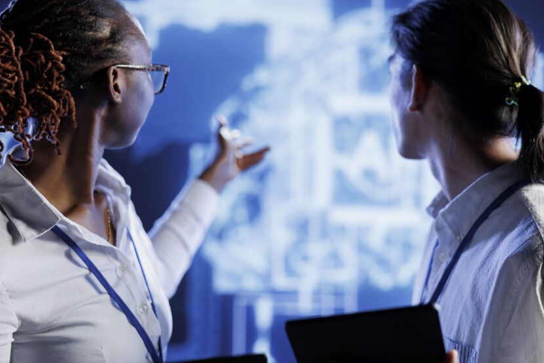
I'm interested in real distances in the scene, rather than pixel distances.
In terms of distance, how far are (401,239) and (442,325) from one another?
3.39ft

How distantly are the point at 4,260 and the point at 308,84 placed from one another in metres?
1.37

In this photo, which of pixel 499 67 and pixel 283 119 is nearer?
pixel 499 67

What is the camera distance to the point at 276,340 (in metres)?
2.19

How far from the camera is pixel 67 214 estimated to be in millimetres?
1223

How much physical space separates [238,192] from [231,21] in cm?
63

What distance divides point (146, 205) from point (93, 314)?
1.00 meters

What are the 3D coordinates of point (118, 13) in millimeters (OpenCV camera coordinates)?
(-318, -347, 1206)

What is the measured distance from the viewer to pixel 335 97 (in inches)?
86.1

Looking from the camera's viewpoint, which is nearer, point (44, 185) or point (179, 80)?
point (44, 185)

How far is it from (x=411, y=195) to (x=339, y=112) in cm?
42

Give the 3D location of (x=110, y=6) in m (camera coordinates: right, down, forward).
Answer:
(-0.33, -0.36, 1.20)

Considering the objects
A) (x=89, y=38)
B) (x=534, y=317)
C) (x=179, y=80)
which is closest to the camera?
(x=534, y=317)

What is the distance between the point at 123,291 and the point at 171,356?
0.99 metres

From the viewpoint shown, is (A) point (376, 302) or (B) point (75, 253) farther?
(A) point (376, 302)

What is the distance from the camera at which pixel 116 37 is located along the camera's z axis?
1184 millimetres

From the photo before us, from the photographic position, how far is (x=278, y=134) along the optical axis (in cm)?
216

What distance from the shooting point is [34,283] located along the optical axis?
3.55ft

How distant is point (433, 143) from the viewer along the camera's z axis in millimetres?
1363

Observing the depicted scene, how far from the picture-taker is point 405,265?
2224 mm

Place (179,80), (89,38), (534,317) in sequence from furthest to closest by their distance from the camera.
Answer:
1. (179,80)
2. (89,38)
3. (534,317)

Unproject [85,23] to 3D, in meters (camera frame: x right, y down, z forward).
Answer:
(-0.36, -0.31, 1.13)

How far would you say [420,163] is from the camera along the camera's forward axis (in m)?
2.21
